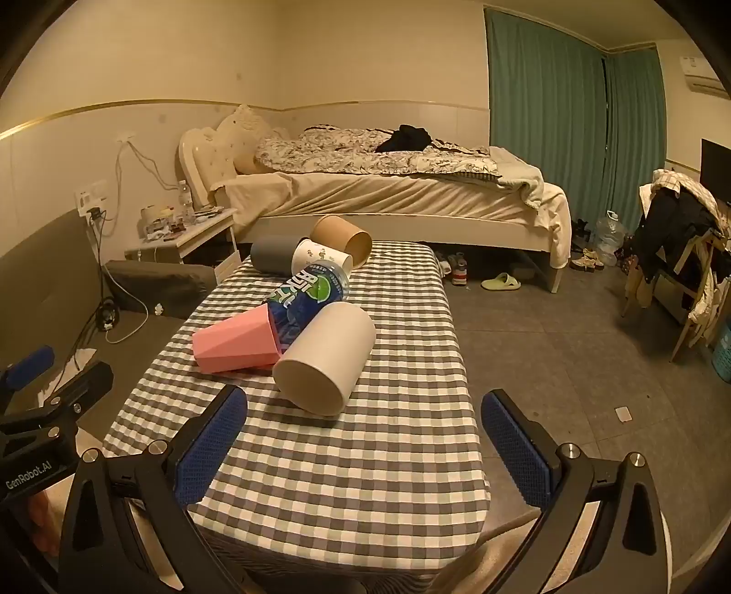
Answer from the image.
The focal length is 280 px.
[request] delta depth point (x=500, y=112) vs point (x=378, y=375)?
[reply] 1.7 m
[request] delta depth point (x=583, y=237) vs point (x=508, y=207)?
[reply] 1.1 m
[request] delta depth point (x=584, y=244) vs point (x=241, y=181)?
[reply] 0.7 m
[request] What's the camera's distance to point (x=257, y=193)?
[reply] 1.3 m
